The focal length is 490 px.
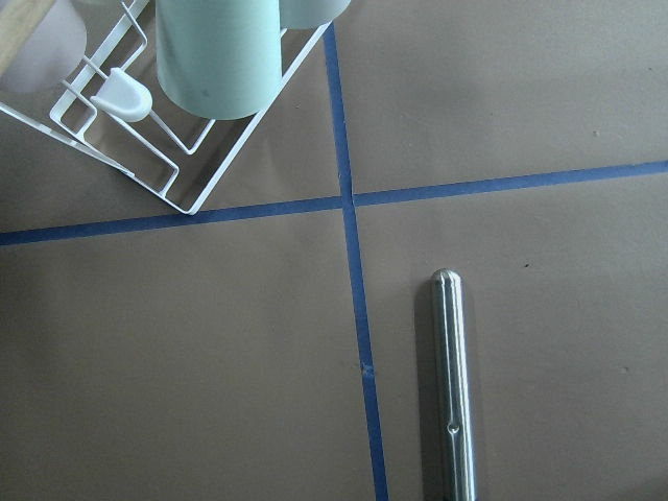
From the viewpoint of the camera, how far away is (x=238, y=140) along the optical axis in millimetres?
372

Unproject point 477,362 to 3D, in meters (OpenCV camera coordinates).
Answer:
(0.113, 0.086, 0.382)

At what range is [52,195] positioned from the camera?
0.375 metres

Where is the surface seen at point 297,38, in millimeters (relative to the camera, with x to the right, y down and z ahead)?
(-29, -170, 382)

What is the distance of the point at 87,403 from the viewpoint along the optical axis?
37.1cm

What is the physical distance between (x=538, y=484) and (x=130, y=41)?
0.472 metres

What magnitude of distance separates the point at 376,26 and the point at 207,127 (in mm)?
157

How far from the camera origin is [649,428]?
385mm

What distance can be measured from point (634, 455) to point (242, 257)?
0.348 m

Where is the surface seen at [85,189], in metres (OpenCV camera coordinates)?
(-0.193, -0.050, 0.376)

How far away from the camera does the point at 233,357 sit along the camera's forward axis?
37.6 cm

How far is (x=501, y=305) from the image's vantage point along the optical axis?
0.384 metres

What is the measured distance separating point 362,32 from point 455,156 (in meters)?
0.123

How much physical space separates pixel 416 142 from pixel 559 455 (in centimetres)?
27.2

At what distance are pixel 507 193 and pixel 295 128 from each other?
0.176 meters

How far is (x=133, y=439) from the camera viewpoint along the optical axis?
0.372 m

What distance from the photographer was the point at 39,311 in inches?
14.66

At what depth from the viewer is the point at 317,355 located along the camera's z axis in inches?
14.89
